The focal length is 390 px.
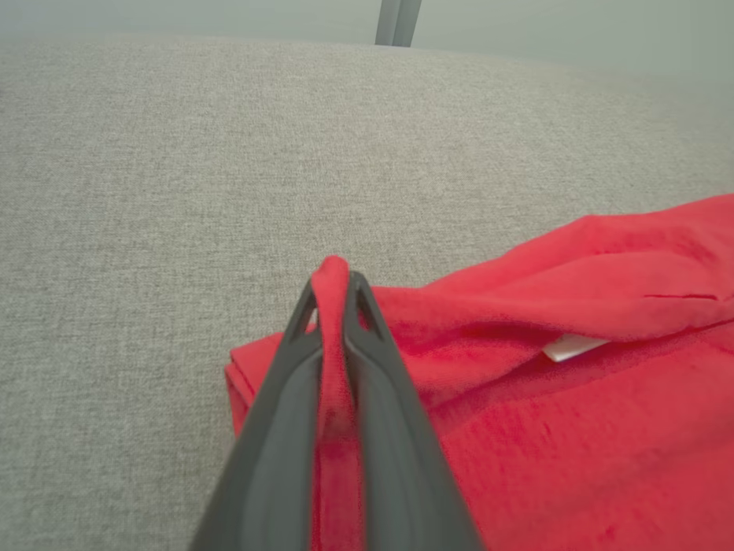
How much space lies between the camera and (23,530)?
9.4 centimetres

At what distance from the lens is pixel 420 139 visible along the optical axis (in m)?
0.235

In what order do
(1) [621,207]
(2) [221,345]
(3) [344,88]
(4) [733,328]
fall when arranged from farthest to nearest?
(3) [344,88] → (1) [621,207] → (4) [733,328] → (2) [221,345]

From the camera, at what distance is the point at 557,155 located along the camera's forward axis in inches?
9.83

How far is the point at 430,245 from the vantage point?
0.594 ft

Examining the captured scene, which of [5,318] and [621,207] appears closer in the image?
[5,318]

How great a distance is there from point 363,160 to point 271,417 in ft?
0.573

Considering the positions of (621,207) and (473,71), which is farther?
(473,71)

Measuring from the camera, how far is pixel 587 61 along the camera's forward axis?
762mm

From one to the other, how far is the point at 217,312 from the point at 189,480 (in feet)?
0.187

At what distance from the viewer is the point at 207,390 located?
0.125 meters

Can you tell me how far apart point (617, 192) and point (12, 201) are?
31.7cm

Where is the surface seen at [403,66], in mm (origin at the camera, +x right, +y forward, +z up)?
(29, 313, 172)

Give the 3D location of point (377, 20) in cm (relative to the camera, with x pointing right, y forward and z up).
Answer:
(1.7, 61.7, 42.0)

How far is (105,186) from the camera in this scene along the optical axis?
0.549 feet

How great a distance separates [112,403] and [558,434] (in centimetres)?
15.0

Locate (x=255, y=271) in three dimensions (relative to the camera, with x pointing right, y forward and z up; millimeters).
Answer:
(-47, 155, 2)

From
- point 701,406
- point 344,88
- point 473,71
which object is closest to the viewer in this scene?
point 701,406

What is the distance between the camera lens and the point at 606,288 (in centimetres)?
16.1

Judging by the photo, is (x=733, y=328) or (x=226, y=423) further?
(x=733, y=328)

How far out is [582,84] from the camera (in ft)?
1.158

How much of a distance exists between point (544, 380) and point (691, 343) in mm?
74

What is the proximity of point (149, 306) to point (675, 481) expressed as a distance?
0.643 ft
